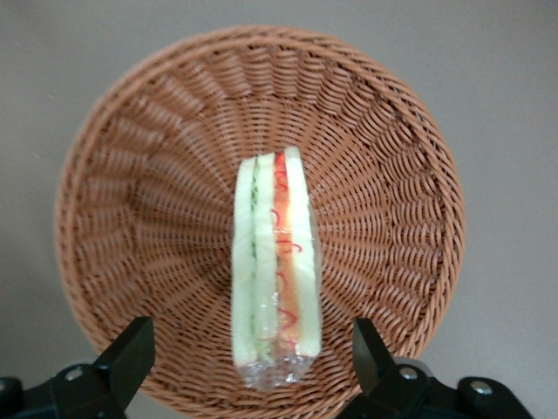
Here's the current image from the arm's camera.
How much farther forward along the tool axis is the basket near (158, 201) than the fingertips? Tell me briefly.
124 millimetres or so.
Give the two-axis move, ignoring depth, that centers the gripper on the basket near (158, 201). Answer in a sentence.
That's 89 millimetres left and 43 millimetres up.
